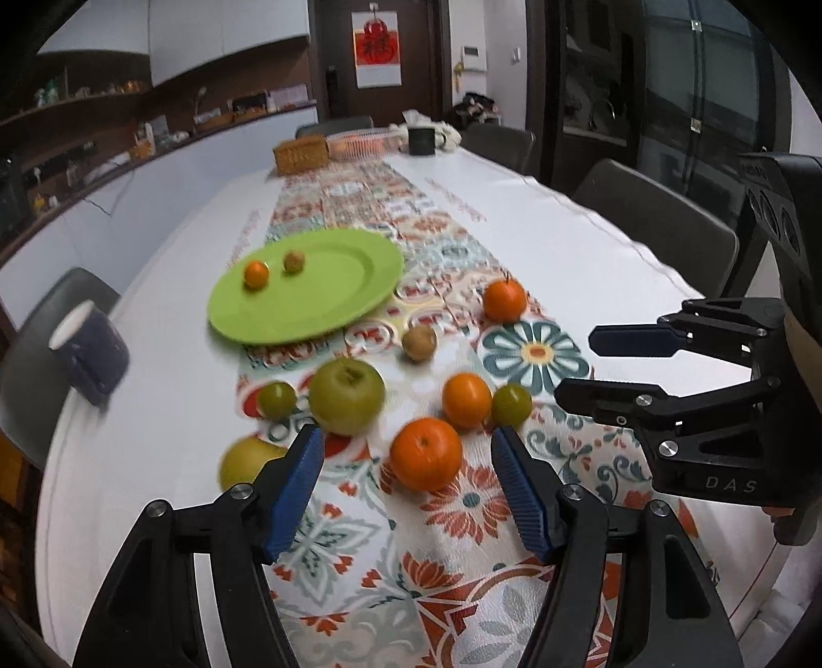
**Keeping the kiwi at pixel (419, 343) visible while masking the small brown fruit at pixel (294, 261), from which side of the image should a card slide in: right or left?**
left

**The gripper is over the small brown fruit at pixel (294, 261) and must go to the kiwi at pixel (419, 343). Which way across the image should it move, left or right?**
right

